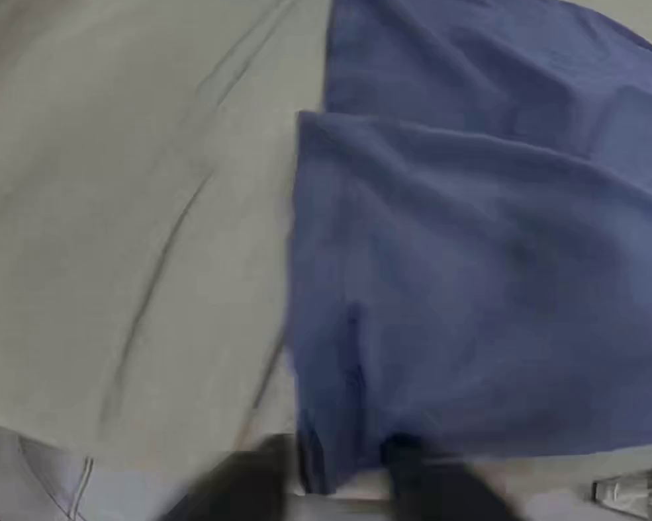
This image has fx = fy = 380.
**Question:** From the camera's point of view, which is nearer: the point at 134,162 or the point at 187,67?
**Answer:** The point at 134,162, it seems.

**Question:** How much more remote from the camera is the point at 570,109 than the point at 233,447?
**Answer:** 0.071 m farther.

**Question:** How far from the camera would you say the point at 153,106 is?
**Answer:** The depth is 0.168 m.

